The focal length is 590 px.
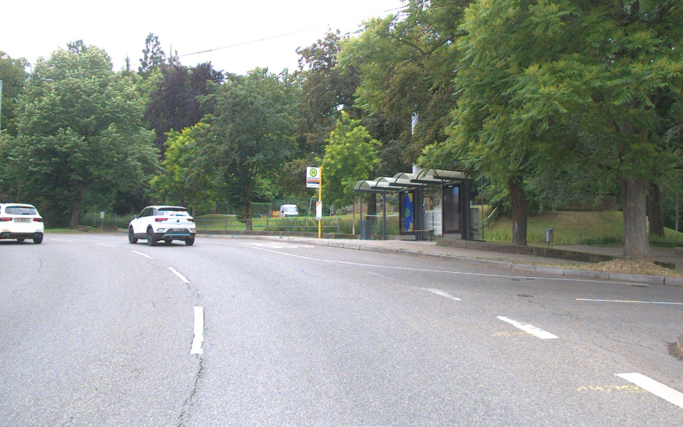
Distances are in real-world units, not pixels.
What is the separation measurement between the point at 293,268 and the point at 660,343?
31.9 feet

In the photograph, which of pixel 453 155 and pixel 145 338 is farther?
pixel 453 155

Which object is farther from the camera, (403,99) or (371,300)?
(403,99)

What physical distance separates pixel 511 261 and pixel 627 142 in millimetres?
4149

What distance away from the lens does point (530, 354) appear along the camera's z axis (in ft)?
20.9

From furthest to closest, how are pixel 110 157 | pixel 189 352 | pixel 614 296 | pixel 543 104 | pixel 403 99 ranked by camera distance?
pixel 110 157 → pixel 403 99 → pixel 543 104 → pixel 614 296 → pixel 189 352

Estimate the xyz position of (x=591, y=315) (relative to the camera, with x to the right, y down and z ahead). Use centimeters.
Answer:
(370, 144, 876)

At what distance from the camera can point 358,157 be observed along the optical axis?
3376cm

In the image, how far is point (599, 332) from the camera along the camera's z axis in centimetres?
744

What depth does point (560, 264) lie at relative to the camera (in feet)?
49.8

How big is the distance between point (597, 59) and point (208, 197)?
3620cm

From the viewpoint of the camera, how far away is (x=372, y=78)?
49.5ft

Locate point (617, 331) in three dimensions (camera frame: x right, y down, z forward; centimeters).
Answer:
(354, 144, 759)

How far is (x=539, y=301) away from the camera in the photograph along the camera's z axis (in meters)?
9.98

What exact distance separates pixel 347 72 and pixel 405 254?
658 centimetres

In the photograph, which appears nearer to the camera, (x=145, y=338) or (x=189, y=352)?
(x=189, y=352)

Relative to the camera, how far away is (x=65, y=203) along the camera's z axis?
49232 mm

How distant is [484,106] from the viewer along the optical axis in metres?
17.9

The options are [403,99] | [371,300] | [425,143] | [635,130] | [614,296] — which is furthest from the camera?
[403,99]

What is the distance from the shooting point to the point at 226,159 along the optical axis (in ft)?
128

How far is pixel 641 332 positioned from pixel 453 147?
35.6 ft

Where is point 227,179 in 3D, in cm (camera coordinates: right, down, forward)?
(-752, -213, 3917)

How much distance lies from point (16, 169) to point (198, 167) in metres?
14.7
